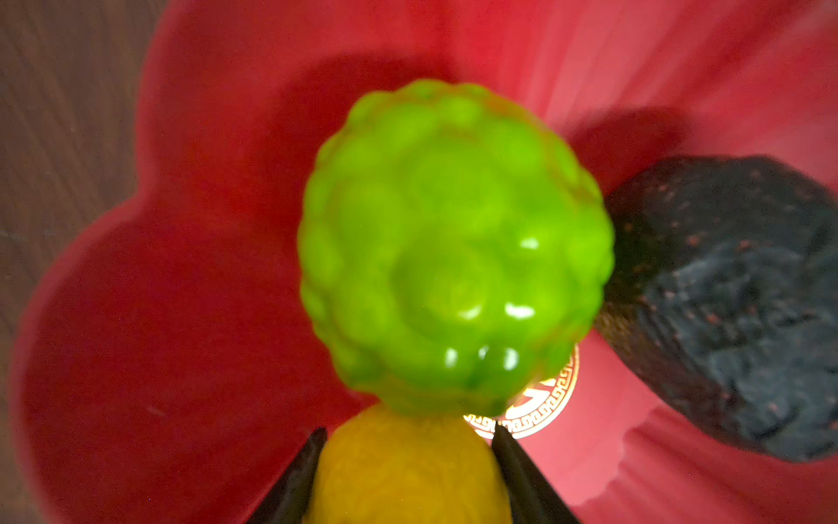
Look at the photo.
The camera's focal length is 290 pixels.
The planar move that aligns the end effector with the bumpy green ball @ [453, 245] is 1 centimeter to the right and 7 centimeters up.
